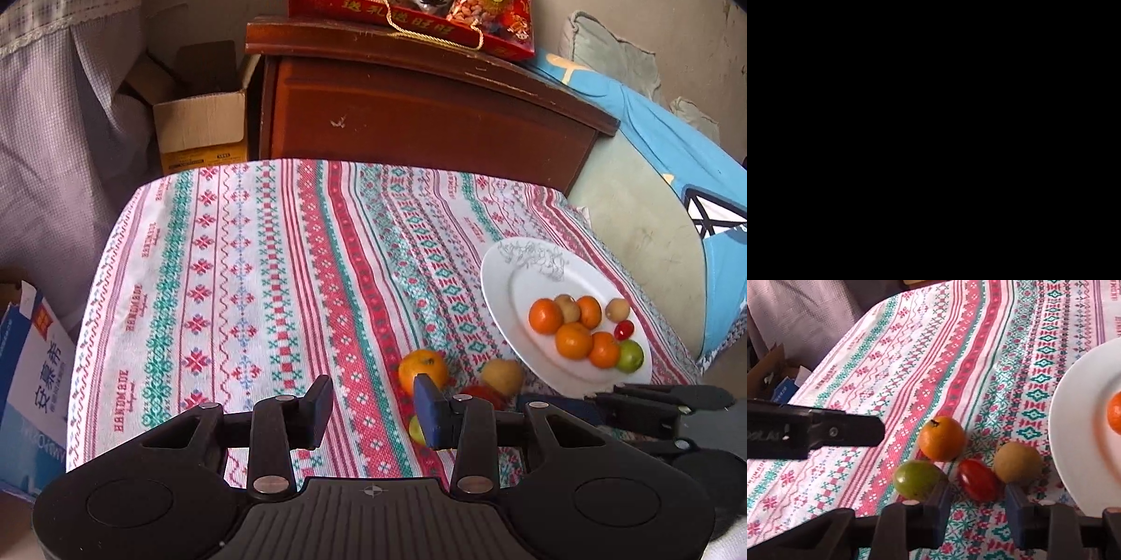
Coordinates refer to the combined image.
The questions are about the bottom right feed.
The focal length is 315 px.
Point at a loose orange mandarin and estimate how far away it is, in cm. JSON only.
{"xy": [942, 438], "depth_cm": 20.9}
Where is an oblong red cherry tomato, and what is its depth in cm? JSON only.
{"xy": [978, 480], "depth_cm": 18.6}
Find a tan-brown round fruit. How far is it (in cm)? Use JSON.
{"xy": [1017, 463], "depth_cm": 18.1}
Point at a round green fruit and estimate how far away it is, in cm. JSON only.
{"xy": [918, 477], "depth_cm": 18.8}
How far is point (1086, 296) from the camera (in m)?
0.331
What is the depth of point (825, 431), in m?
0.149
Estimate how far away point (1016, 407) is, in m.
0.240
